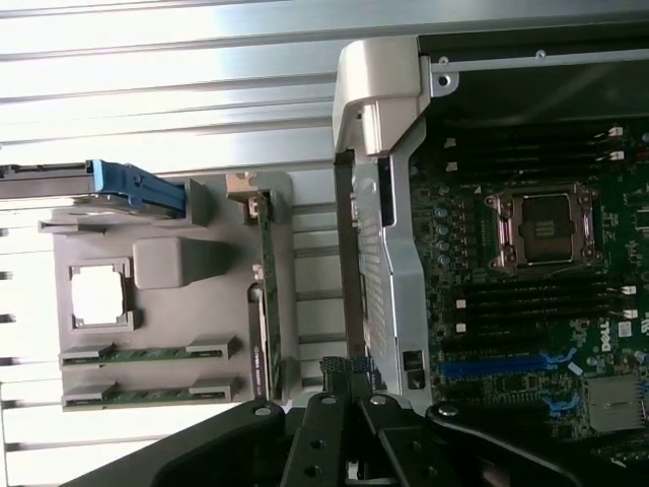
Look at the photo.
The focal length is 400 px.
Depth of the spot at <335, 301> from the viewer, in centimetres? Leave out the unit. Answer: 37.0
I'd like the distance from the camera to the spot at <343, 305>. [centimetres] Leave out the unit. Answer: 37.0
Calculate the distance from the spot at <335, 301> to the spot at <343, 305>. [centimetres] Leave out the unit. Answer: 0.8
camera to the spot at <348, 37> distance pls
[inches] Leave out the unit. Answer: 14.6
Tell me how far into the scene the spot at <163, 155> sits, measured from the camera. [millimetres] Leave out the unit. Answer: 368
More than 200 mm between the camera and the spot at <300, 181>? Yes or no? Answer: yes
